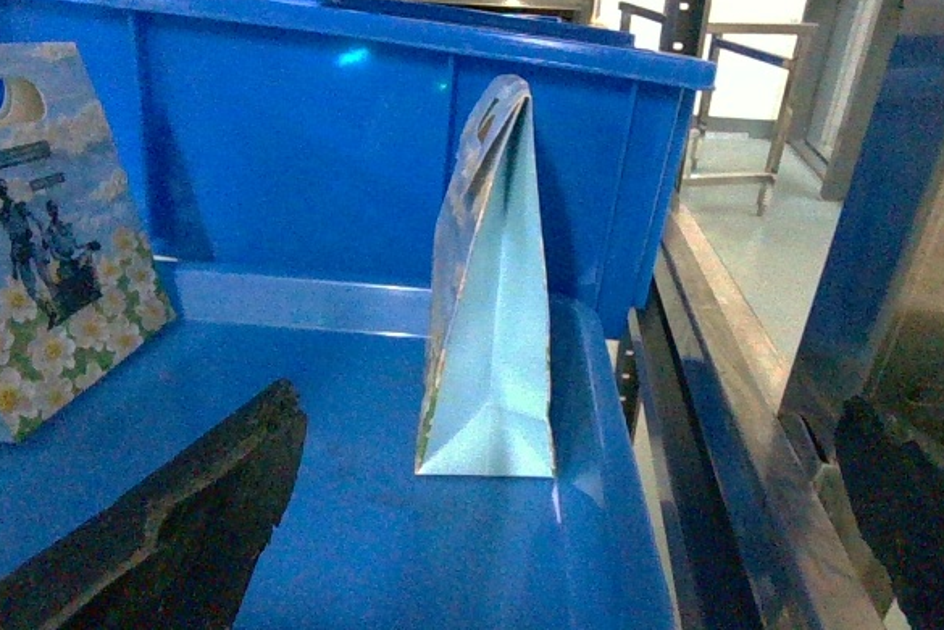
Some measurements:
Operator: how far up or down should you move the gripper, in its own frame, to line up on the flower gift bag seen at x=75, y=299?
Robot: Move the gripper 0.099 meters down.
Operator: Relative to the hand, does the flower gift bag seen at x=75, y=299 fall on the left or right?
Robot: Left!
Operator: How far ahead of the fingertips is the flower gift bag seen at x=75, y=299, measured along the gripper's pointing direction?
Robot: 0.169 meters more.
